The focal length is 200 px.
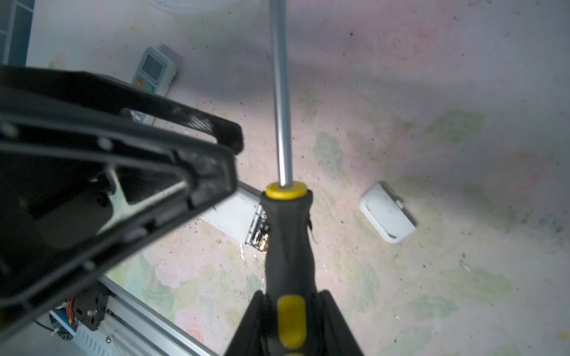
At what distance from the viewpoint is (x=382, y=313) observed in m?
0.21

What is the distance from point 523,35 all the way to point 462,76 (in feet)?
0.17

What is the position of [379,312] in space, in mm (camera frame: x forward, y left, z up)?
(210, -93, -124)

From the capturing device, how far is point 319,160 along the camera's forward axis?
0.23 m

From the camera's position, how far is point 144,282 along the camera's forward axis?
309mm

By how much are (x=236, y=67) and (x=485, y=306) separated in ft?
1.17

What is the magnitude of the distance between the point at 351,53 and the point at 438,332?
279 mm

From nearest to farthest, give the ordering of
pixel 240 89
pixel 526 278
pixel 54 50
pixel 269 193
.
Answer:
pixel 269 193
pixel 526 278
pixel 240 89
pixel 54 50

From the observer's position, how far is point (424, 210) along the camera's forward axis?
19.7 cm

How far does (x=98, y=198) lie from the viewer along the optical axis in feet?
0.34

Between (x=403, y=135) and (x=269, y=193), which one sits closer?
(x=269, y=193)

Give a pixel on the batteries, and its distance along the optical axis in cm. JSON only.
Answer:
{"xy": [259, 231], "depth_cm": 23.7}

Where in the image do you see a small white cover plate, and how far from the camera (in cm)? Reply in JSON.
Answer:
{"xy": [388, 213], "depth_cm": 19.8}

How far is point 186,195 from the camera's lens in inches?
2.48

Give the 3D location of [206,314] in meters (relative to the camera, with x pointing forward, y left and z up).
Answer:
(0.275, 0.115, -0.164)

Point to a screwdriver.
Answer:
(289,234)

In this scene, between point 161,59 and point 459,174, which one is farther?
point 161,59

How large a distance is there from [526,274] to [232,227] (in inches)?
11.22

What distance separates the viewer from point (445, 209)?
0.19m

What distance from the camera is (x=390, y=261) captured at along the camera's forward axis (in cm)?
20.7
